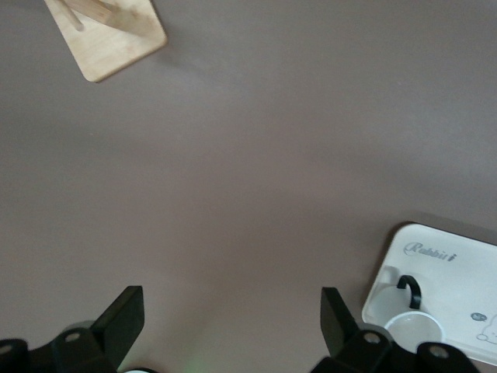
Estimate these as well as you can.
the black handle at pixel (406, 280) left/right from fingers: Right: 26.9 cm
remaining stroke from fingertips to the black handle at pixel (406, 280): 32.6 cm
